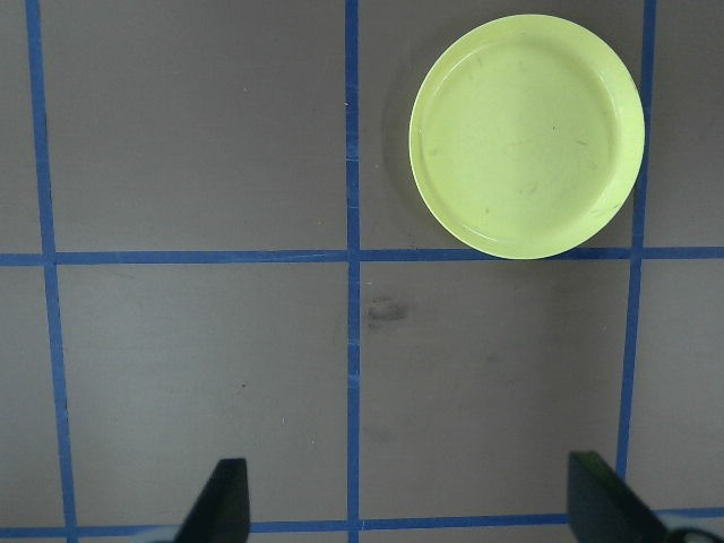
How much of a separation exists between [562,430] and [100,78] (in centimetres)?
47.8

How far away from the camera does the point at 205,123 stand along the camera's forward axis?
410 millimetres

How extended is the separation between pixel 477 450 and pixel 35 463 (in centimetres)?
37.8

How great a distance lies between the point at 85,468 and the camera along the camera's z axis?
44.4cm

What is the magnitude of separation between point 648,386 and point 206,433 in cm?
38.4

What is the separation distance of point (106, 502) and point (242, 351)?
0.179 m

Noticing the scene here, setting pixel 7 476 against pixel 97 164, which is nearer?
pixel 97 164

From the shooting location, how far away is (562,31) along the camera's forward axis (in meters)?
0.400

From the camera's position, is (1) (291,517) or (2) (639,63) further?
(1) (291,517)

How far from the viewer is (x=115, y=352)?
0.432 metres

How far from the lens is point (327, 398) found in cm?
44.5

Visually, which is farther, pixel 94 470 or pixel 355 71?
pixel 94 470

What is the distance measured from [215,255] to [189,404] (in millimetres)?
129

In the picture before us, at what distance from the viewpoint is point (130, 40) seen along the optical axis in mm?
400

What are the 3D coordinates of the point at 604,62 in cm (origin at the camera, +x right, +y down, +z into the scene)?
(18.5, -16.2, 40.6)

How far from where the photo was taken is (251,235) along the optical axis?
423mm

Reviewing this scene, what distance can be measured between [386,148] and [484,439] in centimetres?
26.2

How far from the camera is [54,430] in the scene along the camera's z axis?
1.438 feet

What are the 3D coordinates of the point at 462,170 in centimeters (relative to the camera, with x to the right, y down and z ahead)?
(7.7, -8.1, 42.0)

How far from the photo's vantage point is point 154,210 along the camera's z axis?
1.370 feet

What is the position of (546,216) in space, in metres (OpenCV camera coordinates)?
(0.147, -0.044, 0.427)
